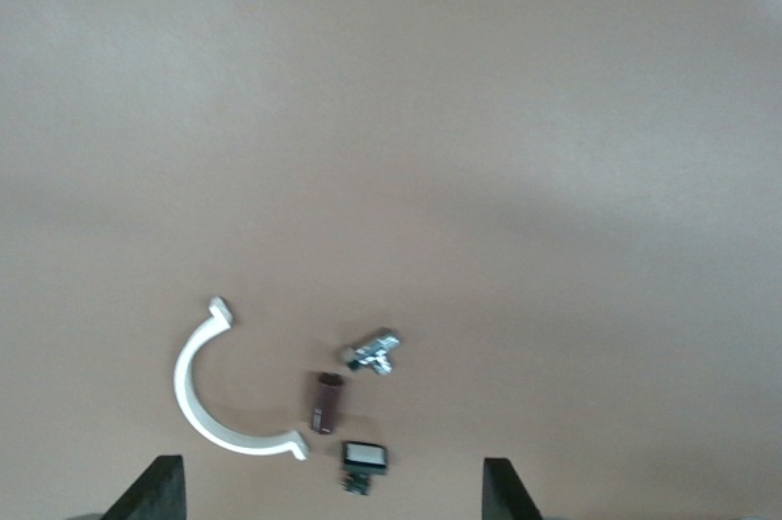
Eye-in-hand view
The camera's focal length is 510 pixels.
does the tool need to go right to center on the white curved clamp -> no
Left of the end effector or right of it, where's the metal fitting near (x=371, y=351)? Use a full sentence. -> Compared with the jaws, the metal fitting near (x=371, y=351) is off to the right.
